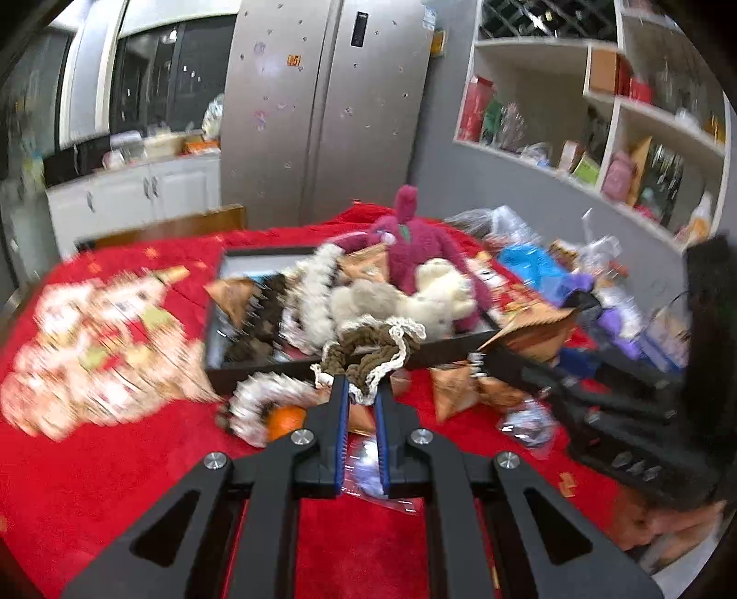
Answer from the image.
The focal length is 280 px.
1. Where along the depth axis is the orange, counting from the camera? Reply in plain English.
Roughly 187 mm from the viewpoint.
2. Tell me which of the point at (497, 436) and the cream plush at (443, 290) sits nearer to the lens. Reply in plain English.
Closer: the point at (497, 436)
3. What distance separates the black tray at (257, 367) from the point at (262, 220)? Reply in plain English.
The distance is about 1173 mm.
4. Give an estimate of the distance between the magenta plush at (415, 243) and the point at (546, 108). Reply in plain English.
About 952 mm.
